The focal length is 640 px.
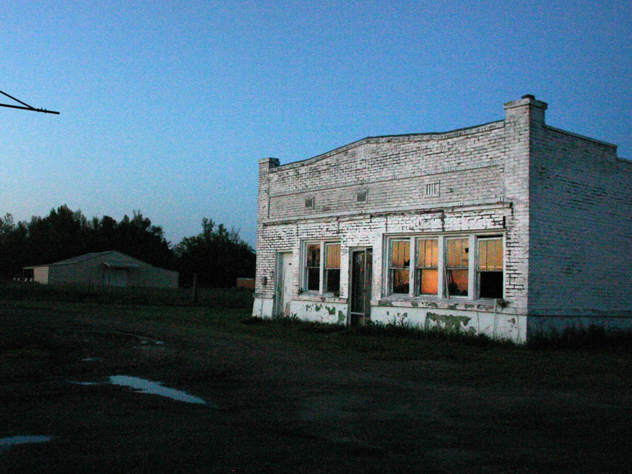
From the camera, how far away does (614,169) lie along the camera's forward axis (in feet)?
51.7

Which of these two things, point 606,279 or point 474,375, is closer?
point 474,375

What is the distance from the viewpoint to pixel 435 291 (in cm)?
1599

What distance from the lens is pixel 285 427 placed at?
6.18 metres

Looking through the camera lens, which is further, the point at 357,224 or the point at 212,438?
the point at 357,224

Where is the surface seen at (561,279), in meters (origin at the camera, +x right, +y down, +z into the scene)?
(5.46, 0.95, 14.45)

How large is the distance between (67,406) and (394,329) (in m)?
10.4

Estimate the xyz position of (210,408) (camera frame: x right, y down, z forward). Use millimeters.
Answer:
(-1169, 1904, 6991)

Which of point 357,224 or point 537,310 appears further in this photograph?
point 357,224

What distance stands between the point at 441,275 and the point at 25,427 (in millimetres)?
11570

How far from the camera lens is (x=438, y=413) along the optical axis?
276 inches

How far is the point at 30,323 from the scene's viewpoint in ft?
56.0

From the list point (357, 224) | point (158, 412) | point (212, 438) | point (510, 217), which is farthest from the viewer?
point (357, 224)

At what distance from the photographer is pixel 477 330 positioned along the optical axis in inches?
576

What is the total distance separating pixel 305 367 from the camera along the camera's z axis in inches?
418

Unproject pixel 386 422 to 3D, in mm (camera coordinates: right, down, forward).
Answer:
(712, 1896, 6512)

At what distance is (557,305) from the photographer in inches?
564

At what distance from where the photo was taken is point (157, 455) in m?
4.94

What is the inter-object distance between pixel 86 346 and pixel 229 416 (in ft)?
23.3

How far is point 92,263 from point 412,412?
196 feet

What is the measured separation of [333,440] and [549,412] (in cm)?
287

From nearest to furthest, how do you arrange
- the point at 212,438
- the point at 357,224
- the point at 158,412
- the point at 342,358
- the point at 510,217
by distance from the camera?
the point at 212,438 → the point at 158,412 → the point at 342,358 → the point at 510,217 → the point at 357,224

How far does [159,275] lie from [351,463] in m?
63.7
